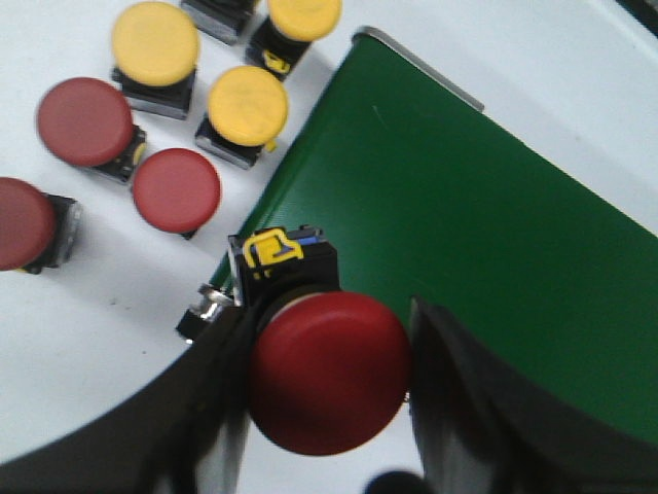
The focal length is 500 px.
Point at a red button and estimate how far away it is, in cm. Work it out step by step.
Location: (83, 113)
Edges: (53, 153), (116, 90)
Size in the image = √((116 − 53)² + (153 − 90)²) = 89 px
Actual size ≈ 3.8 cm
Depth = focal length × actual size / size in the image = 500 × 3.8 / 89 = 21.3 cm
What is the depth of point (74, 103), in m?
0.215
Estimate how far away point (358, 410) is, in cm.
11.4
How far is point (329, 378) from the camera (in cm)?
11.1
